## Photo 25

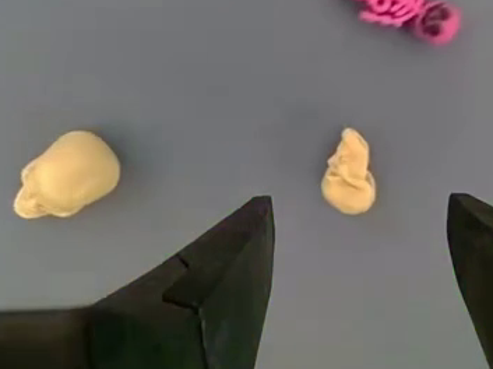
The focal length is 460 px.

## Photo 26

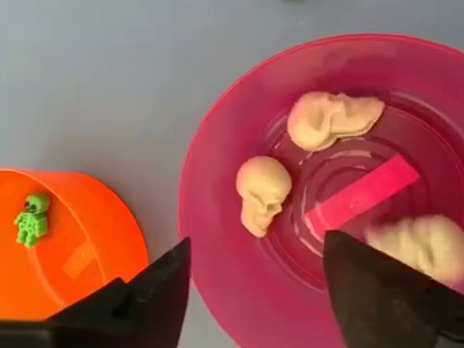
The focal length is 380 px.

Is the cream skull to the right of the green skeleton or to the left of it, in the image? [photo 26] right
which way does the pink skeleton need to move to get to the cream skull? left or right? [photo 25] left
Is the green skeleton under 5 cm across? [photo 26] yes
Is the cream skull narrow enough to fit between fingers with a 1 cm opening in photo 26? no
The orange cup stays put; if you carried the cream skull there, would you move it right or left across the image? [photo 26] left
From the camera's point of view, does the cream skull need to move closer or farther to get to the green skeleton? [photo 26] farther
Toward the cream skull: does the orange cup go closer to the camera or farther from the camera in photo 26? closer
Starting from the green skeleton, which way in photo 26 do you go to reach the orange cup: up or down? down
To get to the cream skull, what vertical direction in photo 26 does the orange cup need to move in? up
